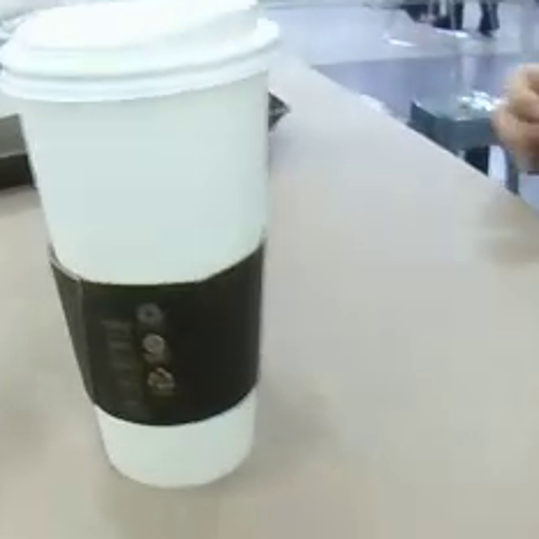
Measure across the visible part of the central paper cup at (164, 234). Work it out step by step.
Actual span: about 7.2 cm
Edge pixels: (48, 230), (267, 239)
Apparent span = sqrt((267 - 48)^2 + (239 - 230)^2) = 219 px
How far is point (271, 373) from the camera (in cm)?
37.3
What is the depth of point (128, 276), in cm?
25.8
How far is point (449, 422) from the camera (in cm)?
33.6
